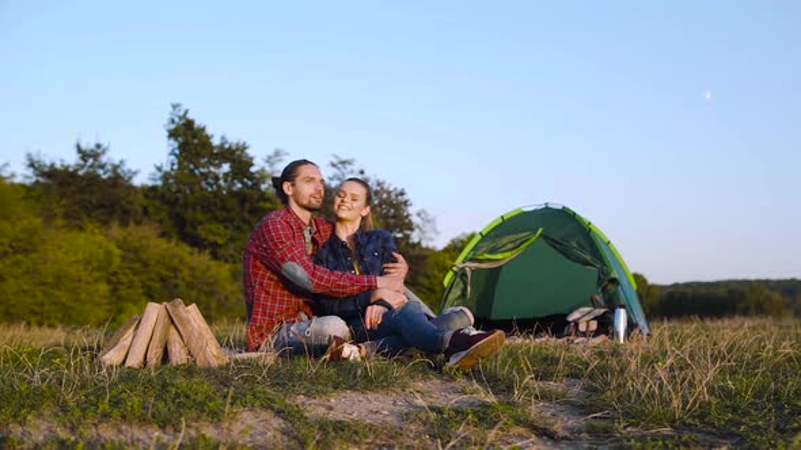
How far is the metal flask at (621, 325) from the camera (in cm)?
909.4
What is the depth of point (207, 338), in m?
5.285
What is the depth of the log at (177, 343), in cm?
534.8
